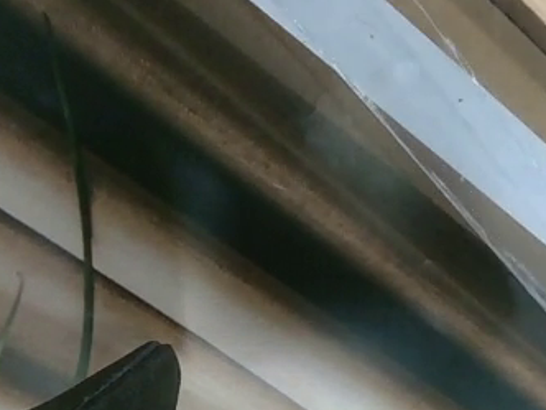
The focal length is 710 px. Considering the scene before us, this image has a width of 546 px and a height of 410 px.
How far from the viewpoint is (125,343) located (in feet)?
0.52

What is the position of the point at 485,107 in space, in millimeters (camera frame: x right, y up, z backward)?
(45, 20, -146)

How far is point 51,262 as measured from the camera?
0.15m

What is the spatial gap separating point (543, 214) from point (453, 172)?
0.077 ft

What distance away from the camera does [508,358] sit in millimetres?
162

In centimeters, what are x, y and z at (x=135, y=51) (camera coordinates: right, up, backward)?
(-2.6, 2.9, -14.4)

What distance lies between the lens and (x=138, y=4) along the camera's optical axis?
0.463 ft

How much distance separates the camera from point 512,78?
0.14m

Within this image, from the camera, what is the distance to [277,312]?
15.8 cm

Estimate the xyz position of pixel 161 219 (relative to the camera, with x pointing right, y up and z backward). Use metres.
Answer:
(-0.022, -0.003, -0.152)

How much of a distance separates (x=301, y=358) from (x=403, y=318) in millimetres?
25

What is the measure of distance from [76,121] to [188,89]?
23mm

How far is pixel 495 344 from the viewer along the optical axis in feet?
0.53

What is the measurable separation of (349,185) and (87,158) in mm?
53

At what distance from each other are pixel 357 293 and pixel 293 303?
14 millimetres

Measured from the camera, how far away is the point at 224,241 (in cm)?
15.3

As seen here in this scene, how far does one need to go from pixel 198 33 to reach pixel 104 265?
0.05 metres

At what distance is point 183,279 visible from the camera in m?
0.16
